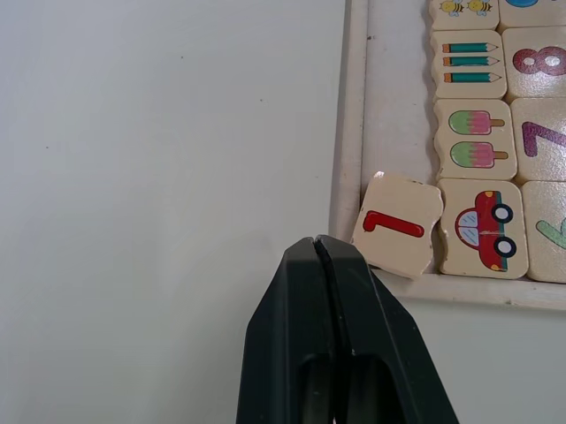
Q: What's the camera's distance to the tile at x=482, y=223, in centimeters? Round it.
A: Its depth is about 12 centimeters.
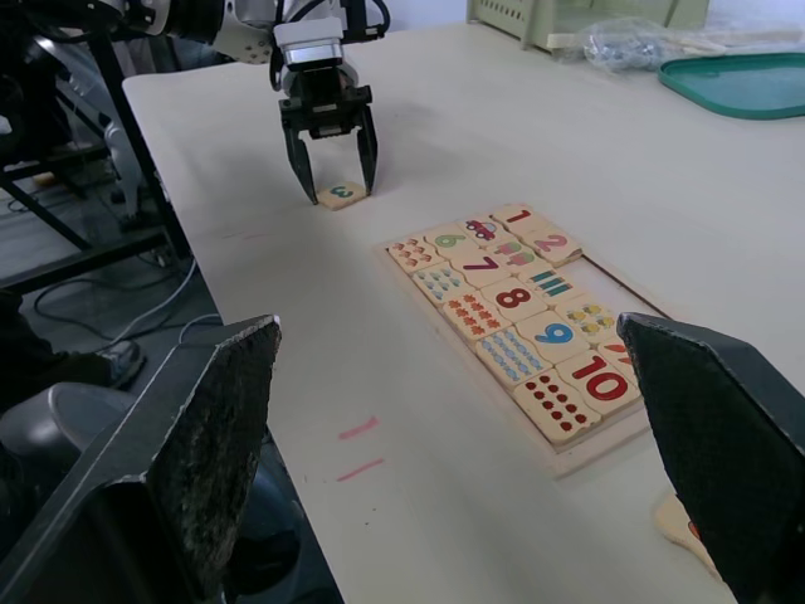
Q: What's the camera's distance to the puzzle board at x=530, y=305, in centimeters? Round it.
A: Its depth is about 29 centimeters.
